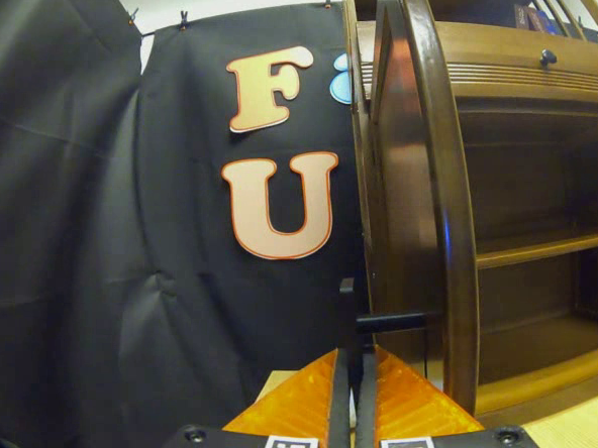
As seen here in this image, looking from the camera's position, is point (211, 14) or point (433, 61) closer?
point (433, 61)

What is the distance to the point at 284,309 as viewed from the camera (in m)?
0.882

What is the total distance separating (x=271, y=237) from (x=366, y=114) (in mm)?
552

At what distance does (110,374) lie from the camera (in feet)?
1.966

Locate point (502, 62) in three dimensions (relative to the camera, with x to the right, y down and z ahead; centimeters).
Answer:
(27.0, -25.2, 32.4)

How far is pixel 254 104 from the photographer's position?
0.857 m

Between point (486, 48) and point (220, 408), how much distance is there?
1.176 meters

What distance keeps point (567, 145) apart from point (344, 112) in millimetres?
612

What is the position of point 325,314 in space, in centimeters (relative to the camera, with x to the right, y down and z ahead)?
(6.8, 28.6, 86.6)

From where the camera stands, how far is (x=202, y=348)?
86.8 cm

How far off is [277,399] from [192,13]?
4.549ft

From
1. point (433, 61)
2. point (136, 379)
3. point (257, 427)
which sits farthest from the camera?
point (136, 379)

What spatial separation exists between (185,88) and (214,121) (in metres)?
0.190

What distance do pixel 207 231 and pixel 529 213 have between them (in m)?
0.856

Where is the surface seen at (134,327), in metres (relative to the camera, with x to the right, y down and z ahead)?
(-0.434, 0.304, 0.724)

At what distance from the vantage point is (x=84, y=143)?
647 mm

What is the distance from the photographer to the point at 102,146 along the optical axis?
0.719 m

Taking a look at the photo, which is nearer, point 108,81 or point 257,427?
point 257,427

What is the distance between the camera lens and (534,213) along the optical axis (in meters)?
0.618

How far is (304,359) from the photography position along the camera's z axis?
2.917ft

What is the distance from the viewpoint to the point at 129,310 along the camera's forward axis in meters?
0.728

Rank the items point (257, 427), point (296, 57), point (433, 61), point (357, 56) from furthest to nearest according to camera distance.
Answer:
point (296, 57), point (357, 56), point (433, 61), point (257, 427)

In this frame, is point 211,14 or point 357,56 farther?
point 211,14
